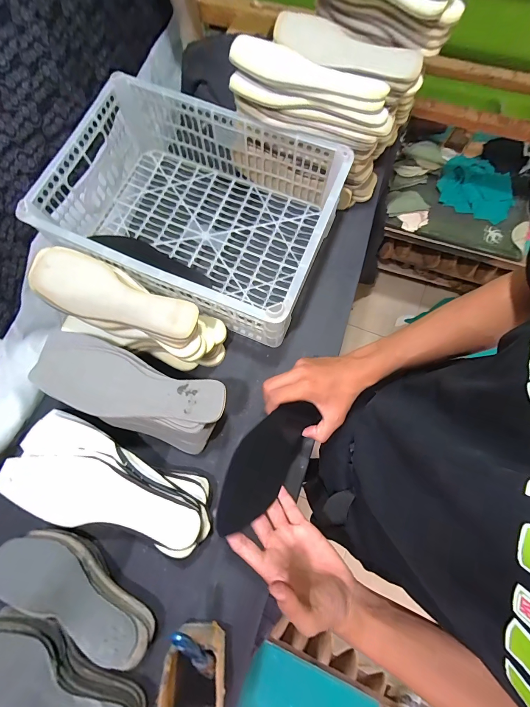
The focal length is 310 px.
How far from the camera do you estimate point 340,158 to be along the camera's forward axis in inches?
19.40

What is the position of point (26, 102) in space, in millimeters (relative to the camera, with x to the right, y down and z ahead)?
(-416, -438, 545)

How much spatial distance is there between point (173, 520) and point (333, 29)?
799 mm

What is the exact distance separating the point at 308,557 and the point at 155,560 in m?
0.278

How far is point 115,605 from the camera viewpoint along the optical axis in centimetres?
42.2

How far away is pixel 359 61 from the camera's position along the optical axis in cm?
49.2

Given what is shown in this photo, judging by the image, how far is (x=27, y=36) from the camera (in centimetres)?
50.8

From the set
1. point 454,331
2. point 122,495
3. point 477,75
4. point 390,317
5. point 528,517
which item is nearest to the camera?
point 528,517

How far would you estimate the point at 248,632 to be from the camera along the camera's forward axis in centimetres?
47.5

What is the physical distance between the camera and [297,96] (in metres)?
0.469

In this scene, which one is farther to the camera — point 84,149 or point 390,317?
point 390,317

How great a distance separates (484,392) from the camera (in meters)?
0.255

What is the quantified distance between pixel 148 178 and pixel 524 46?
0.975 meters

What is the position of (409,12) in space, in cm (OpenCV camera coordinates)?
(21.7, -51.1, 46.8)

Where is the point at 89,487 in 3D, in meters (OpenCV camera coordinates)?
(-0.245, 0.187, 0.437)

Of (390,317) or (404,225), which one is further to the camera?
(390,317)

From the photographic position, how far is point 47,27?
53.0 cm

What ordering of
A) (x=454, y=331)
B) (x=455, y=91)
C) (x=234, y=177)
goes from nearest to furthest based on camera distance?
1. (x=454, y=331)
2. (x=234, y=177)
3. (x=455, y=91)

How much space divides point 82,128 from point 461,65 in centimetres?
85.3

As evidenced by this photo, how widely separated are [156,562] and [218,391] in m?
0.303

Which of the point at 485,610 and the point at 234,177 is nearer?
the point at 485,610

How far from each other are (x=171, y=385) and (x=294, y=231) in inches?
15.02

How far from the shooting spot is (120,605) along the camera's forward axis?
16.81 inches
